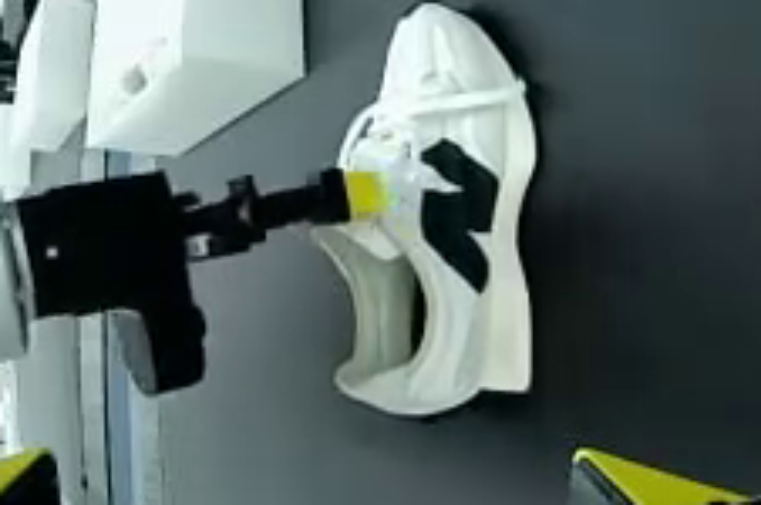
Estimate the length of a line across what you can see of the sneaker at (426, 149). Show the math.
Actual span ≈ 28.1 cm
Edges: (419, 416), (431, 5)
Span in the image = sqrt((431 - 419)^2 + (416 - 5)^2) = 411 px
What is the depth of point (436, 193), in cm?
44.2
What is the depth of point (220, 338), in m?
0.878
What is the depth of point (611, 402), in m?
0.390
